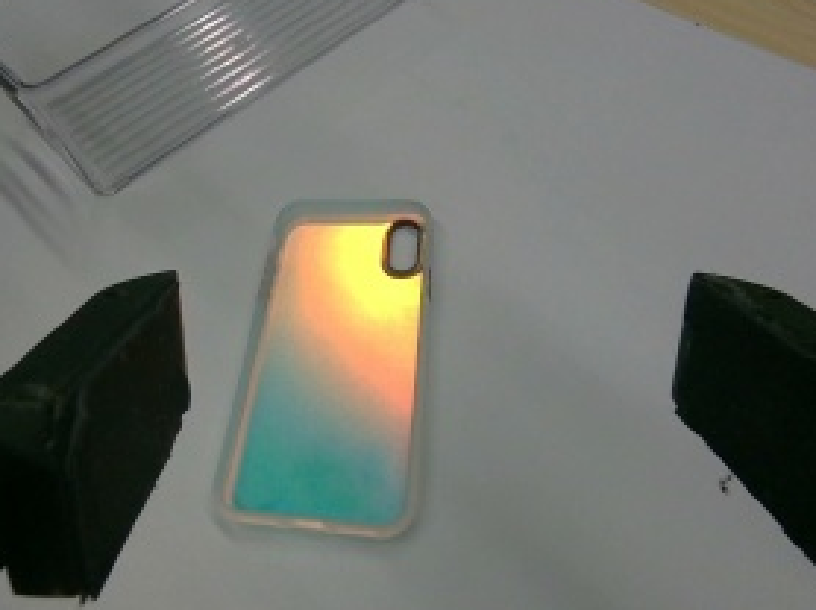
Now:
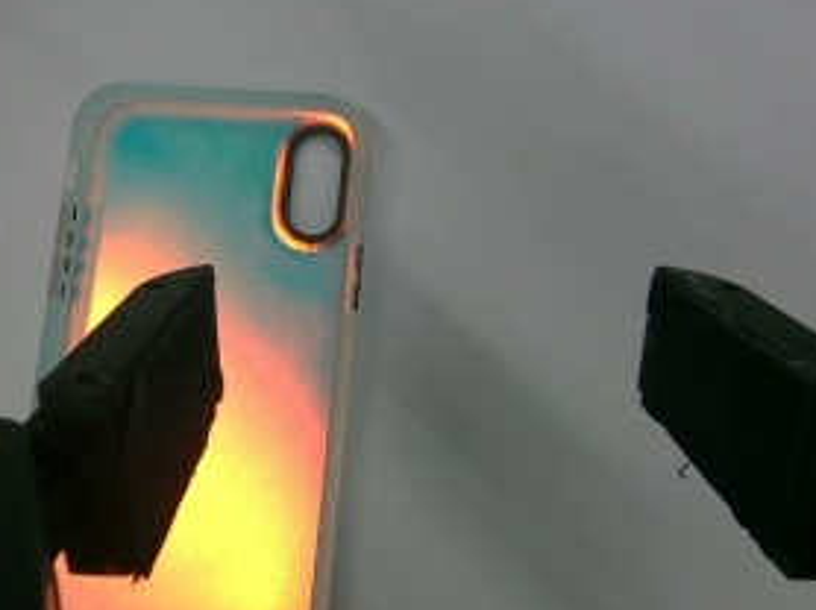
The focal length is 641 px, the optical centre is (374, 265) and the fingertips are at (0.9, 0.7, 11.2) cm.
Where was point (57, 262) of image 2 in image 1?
[257, 295]
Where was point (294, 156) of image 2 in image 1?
[391, 237]
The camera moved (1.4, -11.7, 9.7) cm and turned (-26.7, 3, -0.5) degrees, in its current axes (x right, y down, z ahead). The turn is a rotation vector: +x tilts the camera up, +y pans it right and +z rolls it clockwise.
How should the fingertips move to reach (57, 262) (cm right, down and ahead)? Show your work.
In image 1: (257, 295)
Lens distortion: small
Corrected for the turn = (257, 295) rotated by (26.7, -3, 0.5) degrees = (210, -24)
Parallax in y = -24 - 262 = -286 px
Pixels from centre = -24 - 265 = -289 px
Depth = (focal length × move down - pixels from centre × move ahead) / parallax = (641 × (-11.7) - (-289) × 9.7) / (-286) = (-7499.7 - (-2803.3)) / (-286) = -4696.4 / (-286) = 16.4 cm
Right of the camera = (x - centre x) × depth / focal length = (57 - 374) × 16.4 / 641 = -8.1 cm
Down from the camera = (y - centre y) × depth / focal length = (262 - 265) × 16.4 / 641 = -0.1 cm
From the fingertips = (right, down, depth) - fingertips = (-8.1, -0.1, 16.4) - (0.9, 0.7, 11.2) = (-9.0, -0.8, 5.2) cm
Is that point where the fingertips would close? no
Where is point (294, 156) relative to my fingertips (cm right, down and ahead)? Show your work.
In image 1: (391, 237)
Lens distortion: small
Corrected for the turn = (391, 237) rotated by (26.7, -3, 0.5) degrees = (359, -93)
Parallax in y = -93 - 156 = -249 px
Pixels from centre = -93 - 265 = -358 px
Depth = (focal length × move down - pixels from centre × move ahead) / parallax = (641 × (-11.7) - (-358) × 9.7) / (-249) = (-7499.7 - (-3472.6)) / (-249) = -4027.1 / (-249) = 16.2 cm
Right of the camera = (x - centre x) × depth / focal length = (294 - 374) × 16.2 / 641 = -2.0 cm
Down from the camera = (y - centre y) × depth / focal length = (156 - 265) × 16.2 / 641 = -2.8 cm
From the fingertips = (right, down, depth) - fingertips = (-2.0, -2.8, 16.2) - (0.9, 0.7, 11.2) = (-2.9, -3.5, 5.0) cm
Is that point where the fingertips would close? no
